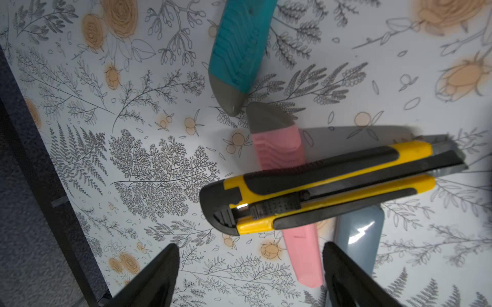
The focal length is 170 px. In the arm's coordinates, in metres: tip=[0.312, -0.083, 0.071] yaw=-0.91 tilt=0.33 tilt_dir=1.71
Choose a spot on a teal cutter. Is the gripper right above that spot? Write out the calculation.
Teal cutter: pixel (239, 45)
Where the gripper would land: (258, 222)
Error right in the image ~ -0.020 m
Error up in the image ~ 0.104 m
Image right, in the arm's axes = (cos(yaw), sin(yaw)) = (cos(-0.91), sin(-0.91)) = (0.614, -0.790)
Image up, in the arm's axes = (-sin(yaw), cos(yaw)) = (0.790, 0.614)
Move = error right * image right + error up * image up = -0.020 * (0.614, -0.790) + 0.104 * (0.790, 0.614) = (0.070, 0.080) m
New position = tip + move = (0.312, -0.083) + (0.070, 0.080) = (0.382, -0.003) m
Length of the move = sqrt(0.070**2 + 0.080**2) = 0.106 m
Lined up (within 0.02 m)? 0.106 >= 0.02, so no
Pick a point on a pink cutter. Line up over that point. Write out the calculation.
Pink cutter: pixel (279, 149)
Where the gripper would land: (258, 222)
Error right in the image ~ 0.009 m
Error up in the image ~ 0.042 m
Image right, in the arm's axes = (cos(yaw), sin(yaw)) = (cos(-0.91), sin(-0.91)) = (0.614, -0.790)
Image up, in the arm's axes = (-sin(yaw), cos(yaw)) = (0.790, 0.614)
Move = error right * image right + error up * image up = 0.009 * (0.614, -0.790) + 0.042 * (0.790, 0.614) = (0.039, 0.019) m
New position = tip + move = (0.312, -0.083) + (0.039, 0.019) = (0.351, -0.064) m
Length of the move = sqrt(0.039**2 + 0.019**2) = 0.043 m
Lined up already (within 0.02 m)? 0.043 >= 0.02, so no
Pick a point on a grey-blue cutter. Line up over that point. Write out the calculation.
Grey-blue cutter: pixel (359, 233)
Where the gripper would land: (258, 222)
Error right in the image ~ 0.069 m
Error up in the image ~ -0.014 m
Image right, in the arm's axes = (cos(yaw), sin(yaw)) = (cos(-0.91), sin(-0.91)) = (0.614, -0.790)
Image up, in the arm's axes = (-sin(yaw), cos(yaw)) = (0.790, 0.614)
Move = error right * image right + error up * image up = 0.069 * (0.614, -0.790) + (-0.014) * (0.790, 0.614) = (0.031, -0.063) m
New position = tip + move = (0.312, -0.083) + (0.031, -0.063) = (0.343, -0.146) m
Length of the move = sqrt(0.031**2 + (-0.063)**2) = 0.070 m
Lined up already (within 0.02 m)? 0.070 >= 0.02, so no
